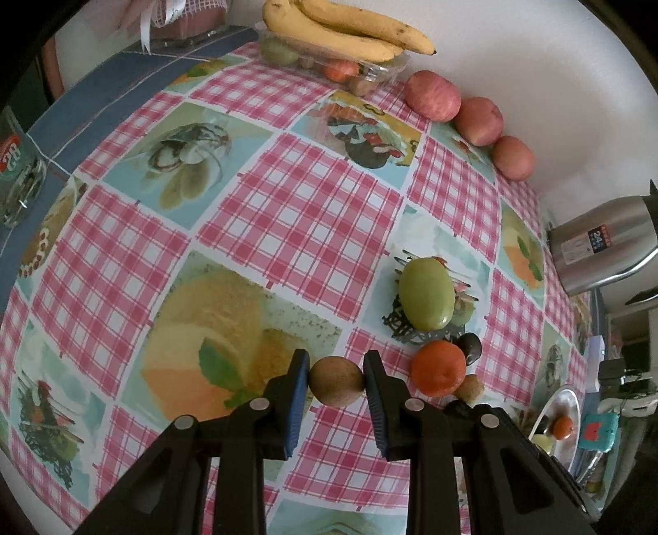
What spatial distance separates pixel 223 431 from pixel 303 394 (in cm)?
3.9

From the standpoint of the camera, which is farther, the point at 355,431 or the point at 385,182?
the point at 385,182

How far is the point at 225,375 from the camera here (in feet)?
0.44

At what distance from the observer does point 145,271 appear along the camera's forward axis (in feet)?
0.43

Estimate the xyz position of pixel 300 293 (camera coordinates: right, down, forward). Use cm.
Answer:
(-2.1, 0.3, 16.0)

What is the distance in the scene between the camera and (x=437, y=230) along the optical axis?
209mm

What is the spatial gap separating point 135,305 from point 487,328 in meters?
0.28

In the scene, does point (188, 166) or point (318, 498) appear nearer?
point (318, 498)

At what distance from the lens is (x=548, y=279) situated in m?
0.26

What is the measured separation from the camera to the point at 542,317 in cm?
24.1

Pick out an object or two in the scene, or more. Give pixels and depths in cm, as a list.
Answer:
- small brown round fruit [336, 381]: 10.5 cm

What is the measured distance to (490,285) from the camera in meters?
0.22

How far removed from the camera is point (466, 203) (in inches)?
9.12

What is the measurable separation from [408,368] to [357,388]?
78 mm

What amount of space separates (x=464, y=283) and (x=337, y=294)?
0.397ft

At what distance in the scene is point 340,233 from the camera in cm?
17.9

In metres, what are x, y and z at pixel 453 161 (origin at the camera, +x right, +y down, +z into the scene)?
(0.142, -0.151, 0.247)

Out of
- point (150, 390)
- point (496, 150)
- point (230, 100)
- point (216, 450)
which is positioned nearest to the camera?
point (216, 450)
